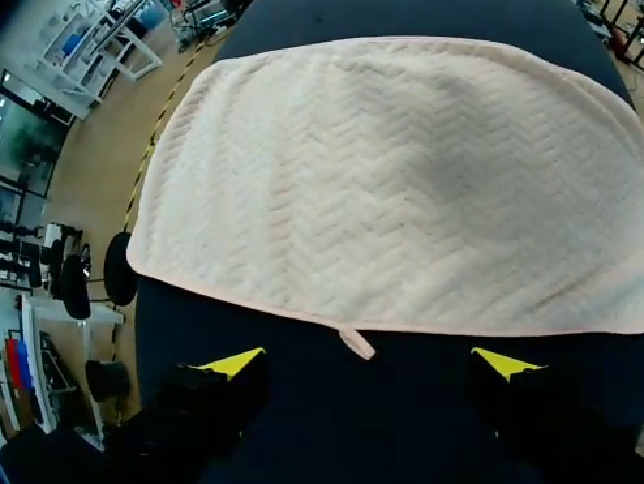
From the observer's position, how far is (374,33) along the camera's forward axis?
0.937 feet

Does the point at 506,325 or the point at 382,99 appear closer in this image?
the point at 506,325

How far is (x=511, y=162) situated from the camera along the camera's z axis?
20.5 centimetres

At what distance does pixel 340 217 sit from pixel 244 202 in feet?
0.347

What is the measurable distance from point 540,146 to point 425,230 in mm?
152

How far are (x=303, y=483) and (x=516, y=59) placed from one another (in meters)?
0.536

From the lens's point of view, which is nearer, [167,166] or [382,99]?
[382,99]

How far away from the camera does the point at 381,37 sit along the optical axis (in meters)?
0.276

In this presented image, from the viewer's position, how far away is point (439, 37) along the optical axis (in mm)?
249

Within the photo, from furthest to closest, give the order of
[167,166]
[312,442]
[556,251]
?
[167,166]
[312,442]
[556,251]

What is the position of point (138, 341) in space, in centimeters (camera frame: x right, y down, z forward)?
(-26.4, 13.3, 30.9)

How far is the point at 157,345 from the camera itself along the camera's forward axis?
29.5 centimetres

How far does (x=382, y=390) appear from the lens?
20.9 centimetres

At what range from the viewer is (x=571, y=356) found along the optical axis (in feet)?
0.512

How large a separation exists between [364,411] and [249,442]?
0.455 ft

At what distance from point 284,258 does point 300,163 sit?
0.312ft

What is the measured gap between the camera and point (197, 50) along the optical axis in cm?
167.1

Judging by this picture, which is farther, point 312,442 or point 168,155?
point 168,155

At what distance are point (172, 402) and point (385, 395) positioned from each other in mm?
194

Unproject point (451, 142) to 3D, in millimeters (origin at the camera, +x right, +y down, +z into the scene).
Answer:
(118, -95, 227)

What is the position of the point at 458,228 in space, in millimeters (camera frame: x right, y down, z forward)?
(114, -12, 212)

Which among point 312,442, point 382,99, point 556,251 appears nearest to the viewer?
point 556,251

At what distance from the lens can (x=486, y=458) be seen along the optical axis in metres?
0.162
